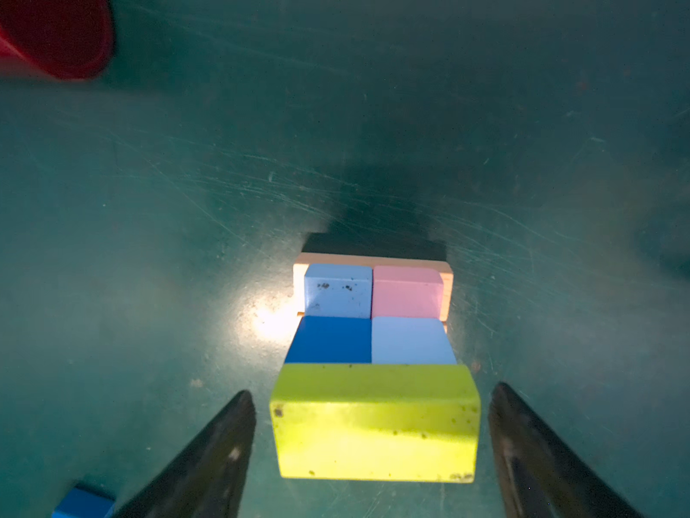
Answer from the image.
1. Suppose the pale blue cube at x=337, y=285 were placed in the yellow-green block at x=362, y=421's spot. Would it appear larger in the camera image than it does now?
Yes.
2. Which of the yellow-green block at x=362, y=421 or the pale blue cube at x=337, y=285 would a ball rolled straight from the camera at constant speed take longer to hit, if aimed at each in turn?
The pale blue cube.
